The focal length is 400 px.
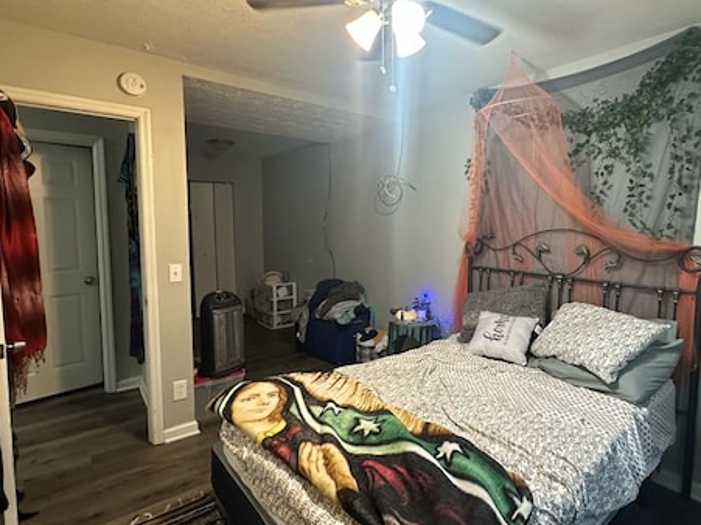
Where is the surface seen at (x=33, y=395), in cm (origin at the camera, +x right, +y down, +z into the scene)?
(-237, 100, 337)

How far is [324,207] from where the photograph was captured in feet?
15.9

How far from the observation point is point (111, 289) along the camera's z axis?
11.6ft

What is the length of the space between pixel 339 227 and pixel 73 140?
2.43m

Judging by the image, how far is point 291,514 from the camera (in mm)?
1364

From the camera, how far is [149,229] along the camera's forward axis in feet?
8.56

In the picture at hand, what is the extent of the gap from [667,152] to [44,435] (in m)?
4.11

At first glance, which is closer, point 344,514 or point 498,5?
point 344,514

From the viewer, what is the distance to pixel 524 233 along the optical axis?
2.54 m

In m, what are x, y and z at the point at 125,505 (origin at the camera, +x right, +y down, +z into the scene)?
(-1.11, 1.22, 2.19)

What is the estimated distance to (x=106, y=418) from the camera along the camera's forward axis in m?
3.11

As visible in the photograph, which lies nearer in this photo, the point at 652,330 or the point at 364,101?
the point at 652,330

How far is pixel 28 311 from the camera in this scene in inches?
81.4

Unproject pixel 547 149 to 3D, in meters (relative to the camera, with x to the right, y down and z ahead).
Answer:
(1.18, -0.67, 2.27)

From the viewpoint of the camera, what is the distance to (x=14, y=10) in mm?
2069

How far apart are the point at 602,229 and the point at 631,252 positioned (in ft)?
0.64

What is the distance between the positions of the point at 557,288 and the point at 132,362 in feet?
11.2

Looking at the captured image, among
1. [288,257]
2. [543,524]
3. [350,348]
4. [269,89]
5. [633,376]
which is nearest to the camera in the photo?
[543,524]

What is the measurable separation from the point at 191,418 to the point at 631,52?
139 inches

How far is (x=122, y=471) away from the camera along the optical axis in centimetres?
248

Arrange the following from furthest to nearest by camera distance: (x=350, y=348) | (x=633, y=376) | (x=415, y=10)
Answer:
(x=350, y=348), (x=633, y=376), (x=415, y=10)

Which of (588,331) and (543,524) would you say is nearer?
(543,524)

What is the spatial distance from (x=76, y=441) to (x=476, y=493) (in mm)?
2744
